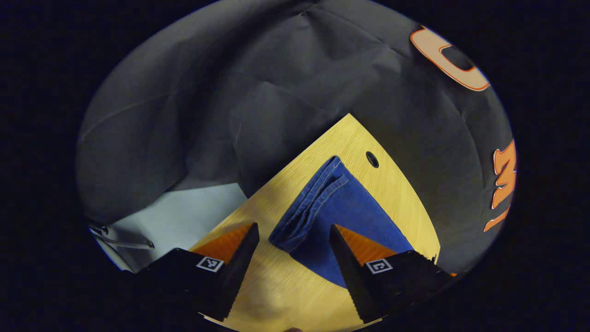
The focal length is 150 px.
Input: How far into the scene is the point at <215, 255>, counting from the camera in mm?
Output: 73 millimeters
